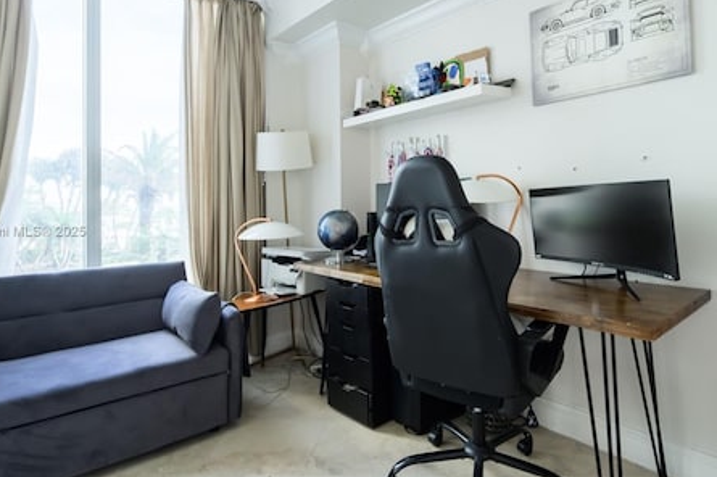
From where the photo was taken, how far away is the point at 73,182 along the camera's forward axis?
2726 mm

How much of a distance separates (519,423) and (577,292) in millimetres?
947

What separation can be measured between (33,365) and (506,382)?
209 centimetres

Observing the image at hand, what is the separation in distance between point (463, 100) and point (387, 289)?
1273 millimetres

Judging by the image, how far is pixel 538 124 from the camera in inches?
83.9

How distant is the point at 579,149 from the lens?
1.97 metres

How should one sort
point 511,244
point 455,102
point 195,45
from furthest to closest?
point 195,45 > point 455,102 > point 511,244

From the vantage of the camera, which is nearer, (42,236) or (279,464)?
(279,464)

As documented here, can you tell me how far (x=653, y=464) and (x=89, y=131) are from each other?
347 centimetres

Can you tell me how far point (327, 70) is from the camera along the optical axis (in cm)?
321

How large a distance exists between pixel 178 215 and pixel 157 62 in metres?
1.04

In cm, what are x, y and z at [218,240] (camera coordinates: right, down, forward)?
(-97, 1, 312)

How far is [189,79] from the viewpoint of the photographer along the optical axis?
2992 mm

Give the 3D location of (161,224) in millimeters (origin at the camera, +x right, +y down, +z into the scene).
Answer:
(-1315, -96, 3036)

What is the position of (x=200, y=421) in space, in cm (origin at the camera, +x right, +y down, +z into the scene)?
(-76, 89, 219)

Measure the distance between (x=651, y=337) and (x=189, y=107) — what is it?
293 centimetres

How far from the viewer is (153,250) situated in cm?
302

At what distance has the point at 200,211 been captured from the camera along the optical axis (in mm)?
3034

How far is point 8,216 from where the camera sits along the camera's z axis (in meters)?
2.49

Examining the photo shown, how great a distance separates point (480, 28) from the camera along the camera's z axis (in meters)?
2.37

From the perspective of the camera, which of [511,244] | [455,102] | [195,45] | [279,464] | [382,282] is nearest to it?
[511,244]

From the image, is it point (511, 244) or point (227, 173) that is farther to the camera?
point (227, 173)

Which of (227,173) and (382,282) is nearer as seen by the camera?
(382,282)
